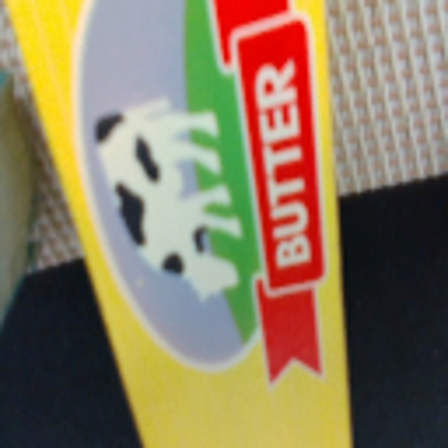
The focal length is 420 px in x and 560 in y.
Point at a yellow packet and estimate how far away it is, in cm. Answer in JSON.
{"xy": [190, 141], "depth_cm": 4.7}
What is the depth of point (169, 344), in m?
0.058
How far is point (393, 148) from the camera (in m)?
0.061
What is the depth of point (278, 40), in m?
0.043
